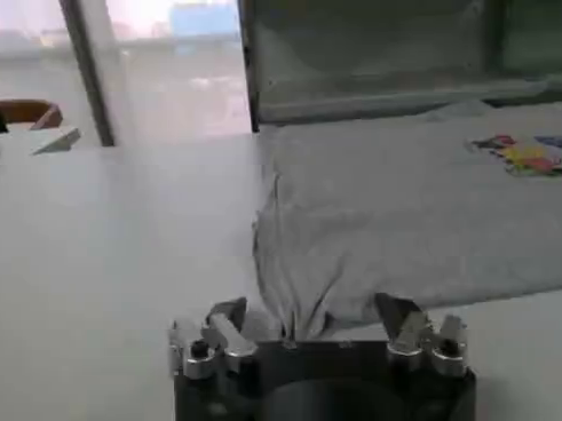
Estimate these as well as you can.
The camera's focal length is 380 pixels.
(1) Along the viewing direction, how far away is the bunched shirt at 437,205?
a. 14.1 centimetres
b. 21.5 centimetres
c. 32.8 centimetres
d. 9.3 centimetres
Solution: c
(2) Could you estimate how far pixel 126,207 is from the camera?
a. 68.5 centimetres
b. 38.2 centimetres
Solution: b
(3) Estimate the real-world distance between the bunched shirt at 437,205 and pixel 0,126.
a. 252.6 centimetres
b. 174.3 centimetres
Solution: b
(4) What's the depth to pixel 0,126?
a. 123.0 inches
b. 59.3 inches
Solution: b
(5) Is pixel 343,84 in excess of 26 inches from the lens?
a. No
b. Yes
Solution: b
